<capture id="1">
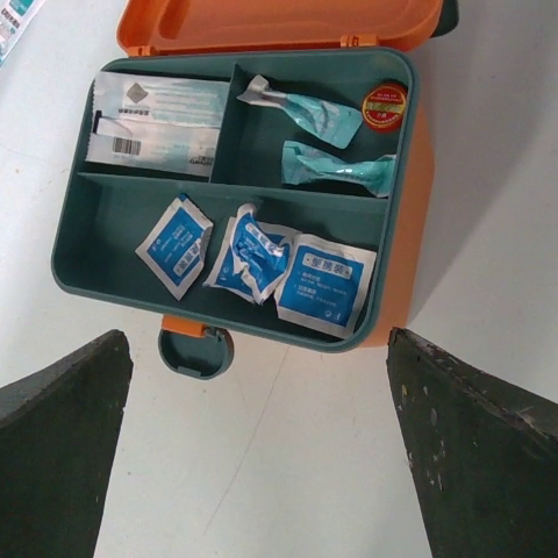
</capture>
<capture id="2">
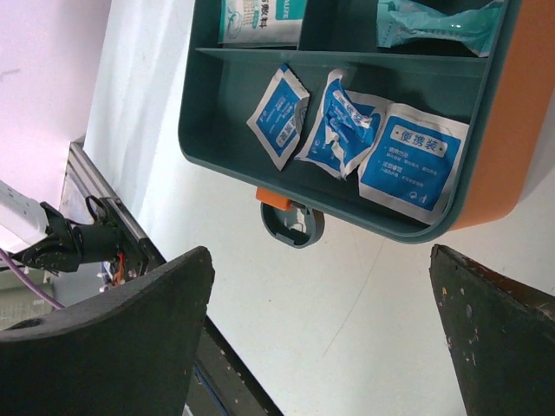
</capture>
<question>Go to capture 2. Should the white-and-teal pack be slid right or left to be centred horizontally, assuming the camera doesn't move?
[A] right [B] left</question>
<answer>[B]</answer>
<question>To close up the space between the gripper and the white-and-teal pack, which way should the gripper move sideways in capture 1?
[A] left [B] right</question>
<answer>[A]</answer>
